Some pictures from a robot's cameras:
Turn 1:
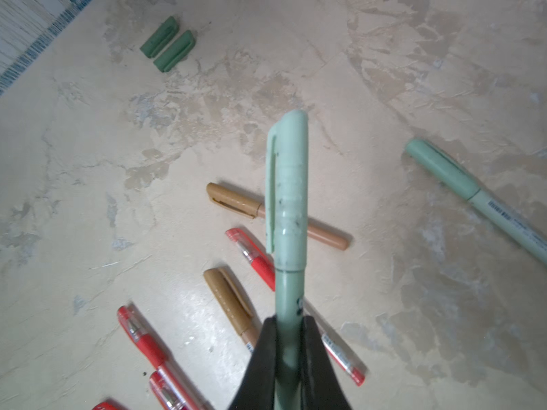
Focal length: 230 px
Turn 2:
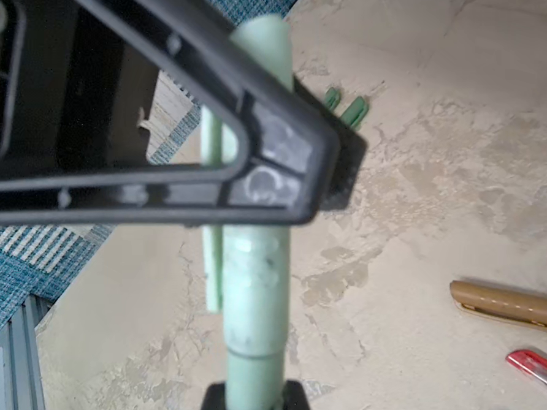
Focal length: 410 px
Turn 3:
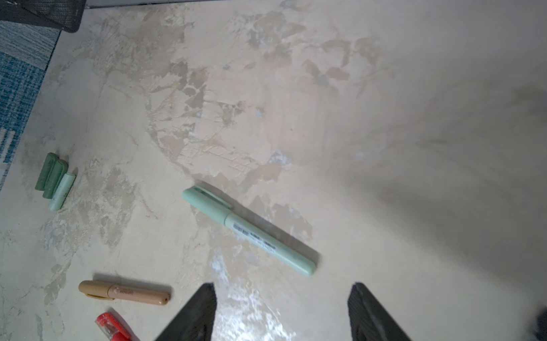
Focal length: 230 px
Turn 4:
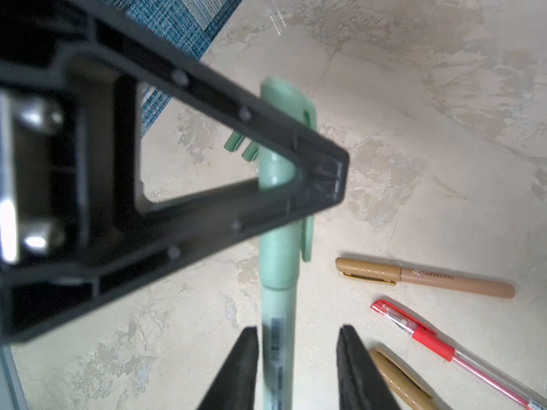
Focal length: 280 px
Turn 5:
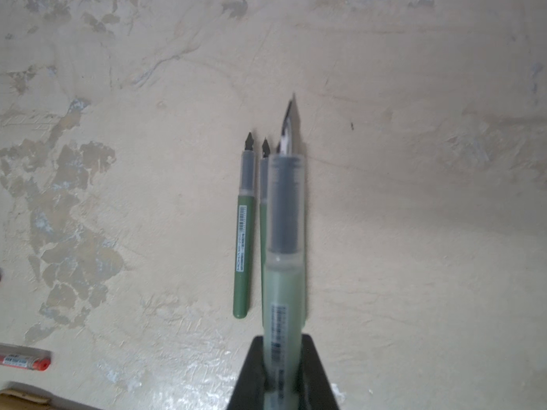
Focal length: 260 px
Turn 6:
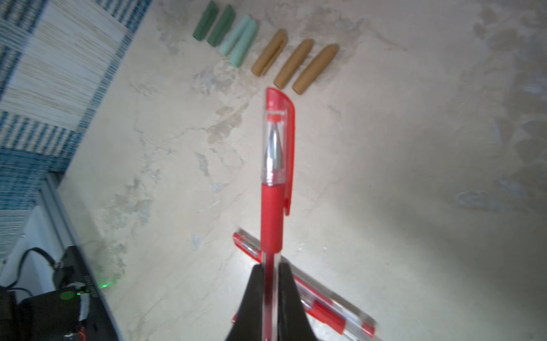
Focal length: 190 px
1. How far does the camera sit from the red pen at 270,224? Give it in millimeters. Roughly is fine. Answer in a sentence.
The estimated depth of the red pen at 270,224 from the camera is 81 mm.
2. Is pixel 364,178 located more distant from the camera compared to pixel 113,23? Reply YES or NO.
NO
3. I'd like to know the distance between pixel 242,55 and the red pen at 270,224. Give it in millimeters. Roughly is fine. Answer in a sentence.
A straight line from pixel 242,55 to the red pen at 270,224 would be 240 mm long.
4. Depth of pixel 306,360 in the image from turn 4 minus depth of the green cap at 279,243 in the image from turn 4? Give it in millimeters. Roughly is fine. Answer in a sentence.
Along the optical axis, pixel 306,360 in the image from turn 4 is offset behind the green cap at 279,243 in the image from turn 4 by 176 mm.
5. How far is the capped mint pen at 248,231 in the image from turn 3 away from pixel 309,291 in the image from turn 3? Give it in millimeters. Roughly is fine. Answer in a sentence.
Measured in 3D, the distance from the capped mint pen at 248,231 in the image from turn 3 to pixel 309,291 in the image from turn 3 is 61 mm.
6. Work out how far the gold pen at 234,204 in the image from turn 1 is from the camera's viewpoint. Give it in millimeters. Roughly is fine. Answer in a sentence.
The gold pen at 234,204 in the image from turn 1 appears at a camera distance of 214 mm.
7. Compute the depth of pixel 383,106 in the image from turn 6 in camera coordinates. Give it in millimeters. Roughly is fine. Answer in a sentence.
The distance from the camera to pixel 383,106 in the image from turn 6 comes out to 183 mm.
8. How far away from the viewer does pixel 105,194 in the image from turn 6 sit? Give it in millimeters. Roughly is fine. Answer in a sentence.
From where the picture was taken, pixel 105,194 in the image from turn 6 is about 345 mm away.
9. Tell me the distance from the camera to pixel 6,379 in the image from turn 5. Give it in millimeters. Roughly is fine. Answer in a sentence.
Relative to the camera, pixel 6,379 in the image from turn 5 sits at a depth of 237 mm.
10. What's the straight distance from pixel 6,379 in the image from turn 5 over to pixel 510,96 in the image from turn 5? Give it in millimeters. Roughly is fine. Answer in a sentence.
The vector from pixel 6,379 in the image from turn 5 to pixel 510,96 in the image from turn 5 has a length of 439 mm.
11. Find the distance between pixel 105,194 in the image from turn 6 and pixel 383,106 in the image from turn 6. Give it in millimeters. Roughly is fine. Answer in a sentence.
The direct distance between pixel 105,194 in the image from turn 6 and pixel 383,106 in the image from turn 6 works out to 447 mm.
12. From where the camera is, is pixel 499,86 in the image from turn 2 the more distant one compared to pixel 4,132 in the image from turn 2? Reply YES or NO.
YES
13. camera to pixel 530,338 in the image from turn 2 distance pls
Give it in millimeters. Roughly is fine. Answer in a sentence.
Measured from the camera, pixel 530,338 in the image from turn 2 is 246 mm away.
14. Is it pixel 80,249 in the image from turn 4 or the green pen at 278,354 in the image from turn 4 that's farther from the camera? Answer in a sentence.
Between pixel 80,249 in the image from turn 4 and the green pen at 278,354 in the image from turn 4, the greater distance from the camera belongs to the green pen at 278,354 in the image from turn 4.
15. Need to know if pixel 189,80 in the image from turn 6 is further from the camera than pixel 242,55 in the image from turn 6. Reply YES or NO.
YES
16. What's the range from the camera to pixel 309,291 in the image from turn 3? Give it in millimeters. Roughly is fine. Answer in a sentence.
The z-distance from the camera to pixel 309,291 in the image from turn 3 is 160 mm.
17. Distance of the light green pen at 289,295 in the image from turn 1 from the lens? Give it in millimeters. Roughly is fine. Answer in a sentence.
The camera is separated from the light green pen at 289,295 in the image from turn 1 by 86 mm.
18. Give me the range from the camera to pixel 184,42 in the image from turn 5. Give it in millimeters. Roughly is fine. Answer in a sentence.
The photo places pixel 184,42 in the image from turn 5 at a depth of 222 mm.
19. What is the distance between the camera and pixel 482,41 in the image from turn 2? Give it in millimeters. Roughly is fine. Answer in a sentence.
Pixel 482,41 in the image from turn 2 appears at a camera distance of 361 mm.
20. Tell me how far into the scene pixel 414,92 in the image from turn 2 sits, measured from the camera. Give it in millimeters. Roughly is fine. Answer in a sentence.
The camera is separated from pixel 414,92 in the image from turn 2 by 378 mm.
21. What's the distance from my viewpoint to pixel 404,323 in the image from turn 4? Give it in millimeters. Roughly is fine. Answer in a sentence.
The distance from the camera to pixel 404,323 in the image from turn 4 is 225 mm.
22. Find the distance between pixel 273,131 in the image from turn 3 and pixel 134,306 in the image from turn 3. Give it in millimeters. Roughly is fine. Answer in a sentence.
A string stretched from pixel 273,131 in the image from turn 3 to pixel 134,306 in the image from turn 3 would measure 221 mm.
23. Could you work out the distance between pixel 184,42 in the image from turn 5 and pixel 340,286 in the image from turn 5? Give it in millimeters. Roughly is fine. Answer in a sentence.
distance from pixel 184,42 in the image from turn 5 to pixel 340,286 in the image from turn 5 is roughly 218 mm
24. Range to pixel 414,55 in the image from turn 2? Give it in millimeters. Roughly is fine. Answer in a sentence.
Judging by eye, pixel 414,55 in the image from turn 2 is 397 mm from the camera.
